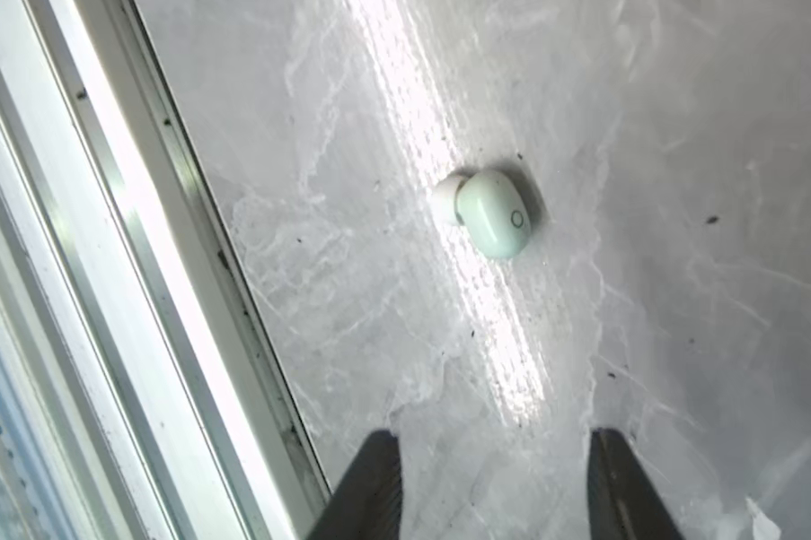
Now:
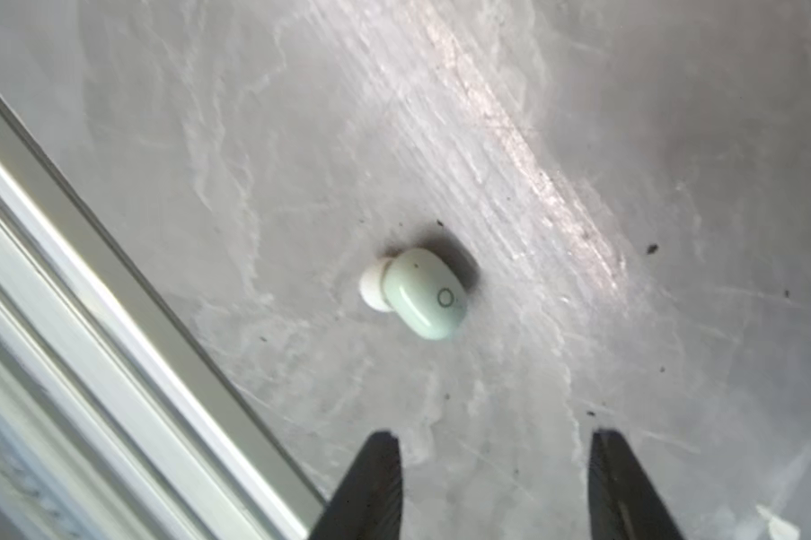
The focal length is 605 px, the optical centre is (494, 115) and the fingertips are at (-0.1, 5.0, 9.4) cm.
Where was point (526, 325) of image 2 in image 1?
[574, 272]
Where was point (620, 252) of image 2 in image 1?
[681, 218]
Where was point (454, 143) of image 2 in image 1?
[557, 82]
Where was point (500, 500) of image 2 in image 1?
[493, 455]
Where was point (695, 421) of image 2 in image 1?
[710, 398]
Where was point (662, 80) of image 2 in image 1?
[759, 66]
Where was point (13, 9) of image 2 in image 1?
out of view
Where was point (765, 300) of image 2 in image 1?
[802, 288]
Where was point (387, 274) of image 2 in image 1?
[462, 189]
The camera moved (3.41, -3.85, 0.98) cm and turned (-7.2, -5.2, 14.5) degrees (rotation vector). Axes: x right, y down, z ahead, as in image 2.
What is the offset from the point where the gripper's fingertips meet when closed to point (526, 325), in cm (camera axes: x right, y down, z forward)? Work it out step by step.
Same point in image 1: (574, 272)
Lens distortion: small
Without the rotation = (574, 272) rotated by (7.2, 5.2, -14.5) degrees = (655, 164)
Shift in y = 164 - 325 = -161 px
Pixels from centre = 164 - 115 = 49 px
Depth = (focal length * move down - pixels from centre * move ahead) / shift = (605 * (-3.85) - 49 * 0.98) / (-161) = (-2329.25 - 48.02) / (-161) = -2377.27 / (-161) = 14.8 cm
Right of the camera: about 0.8 cm
Down from the camera: about 4.8 cm
Offset = (right, down, depth) - fingertips = (0.8, 4.8, 14.8) - (-0.1, 5.0, 9.4) = (0.9, -0.2, 5.4) cm
Would the fingertips close on that exact spot? no
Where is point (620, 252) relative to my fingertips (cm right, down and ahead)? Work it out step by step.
Same point in image 1: (681, 218)
Lens distortion: small
Without the rotation = (681, 218) rotated by (7.2, 5.2, -14.5) degrees = (752, 86)
Shift in y = 86 - 252 = -166 px
Pixels from centre = 86 - 115 = -29 px
Depth = (focal length * move down - pixels from centre * move ahead) / shift = (605 * (-3.85) - (-29) * 0.98) / (-166) = (-2329.25 - (-28.42)) / (-166) = -2300.83 / (-166) = 13.9 cm
Right of the camera = (x - centre x) * depth / focal length = (620 - 494) * 13.9 / 605 = 2.9 cm
Down from the camera = (y - centre y) * depth / focal length = (252 - 115) * 13.9 / 605 = 3.1 cm
Offset = (right, down, depth) - fingertips = (2.9, 3.1, 13.9) - (-0.1, 5.0, 9.4) = (3.0, -1.9, 4.5) cm
Would the fingertips close on that exact spot? no
